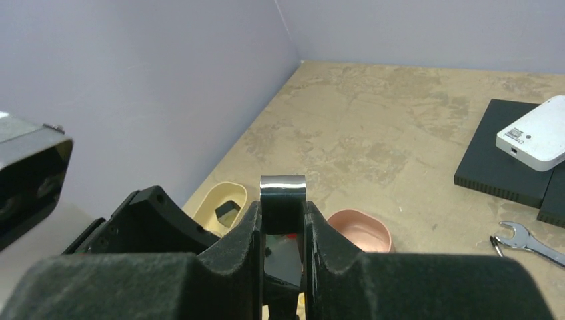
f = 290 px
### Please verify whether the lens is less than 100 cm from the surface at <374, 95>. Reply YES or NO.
YES.

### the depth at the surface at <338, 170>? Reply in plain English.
The camera is separated from the surface at <338, 170> by 52.8 cm.

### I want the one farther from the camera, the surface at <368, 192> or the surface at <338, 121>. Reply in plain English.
In terms of distance to the camera, between the surface at <368, 192> and the surface at <338, 121> the larger belongs to the surface at <338, 121>.

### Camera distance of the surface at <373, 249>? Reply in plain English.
The distance from the camera to the surface at <373, 249> is 41.3 cm.

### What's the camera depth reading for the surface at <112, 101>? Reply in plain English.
The depth of the surface at <112, 101> is 51.8 cm.

